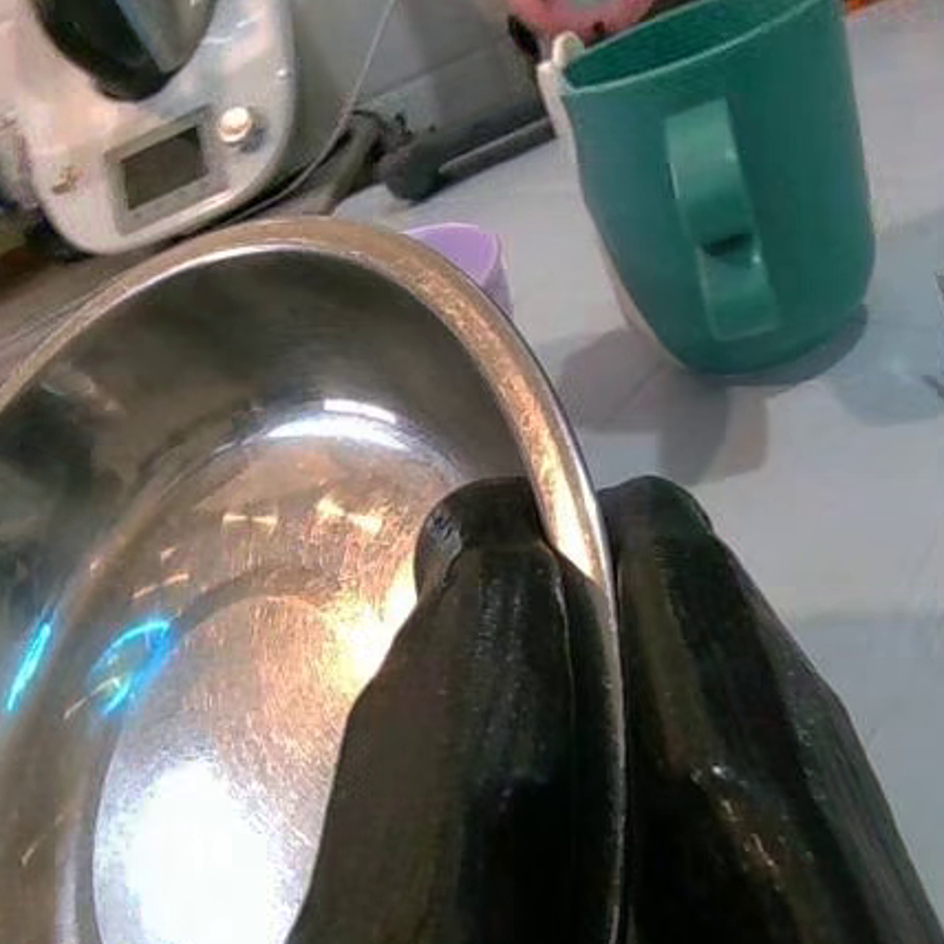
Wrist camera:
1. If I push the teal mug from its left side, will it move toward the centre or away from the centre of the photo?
Away from the centre.
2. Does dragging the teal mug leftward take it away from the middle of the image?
No.
